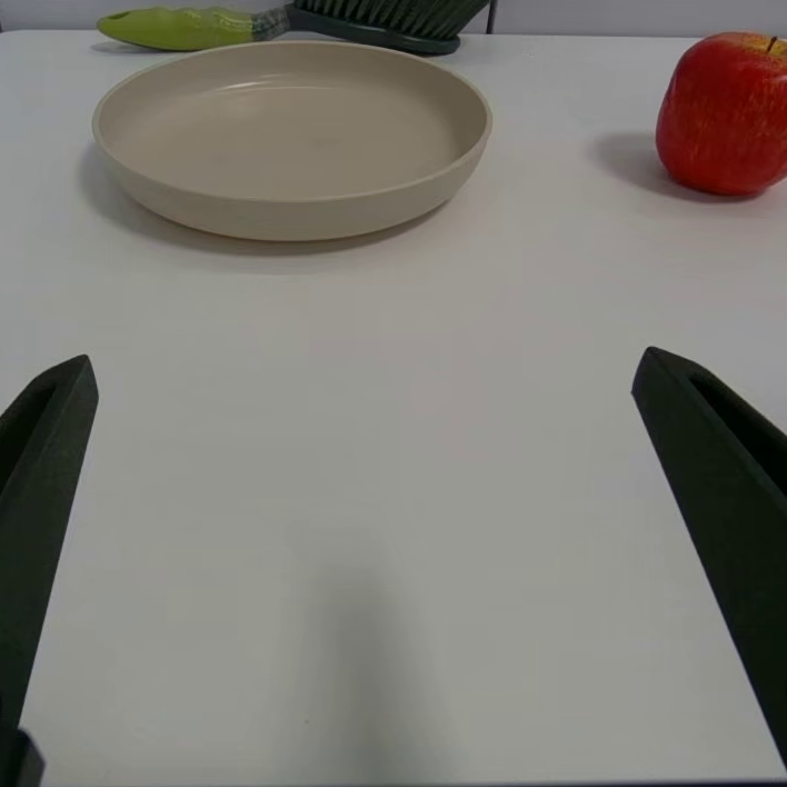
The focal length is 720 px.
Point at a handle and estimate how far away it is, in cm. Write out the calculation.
Pixel: (178, 37)
Edges: (98, 28), (253, 28)
Apparent size = 253 - 98 = 155 px
Physical size: about 11.9 cm
Distance from the camera = focal length * physical size / apparent size = 720 * 11.9 / 155 = 55.3 cm
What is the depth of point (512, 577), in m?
0.208
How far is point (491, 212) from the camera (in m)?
0.371
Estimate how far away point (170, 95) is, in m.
0.441
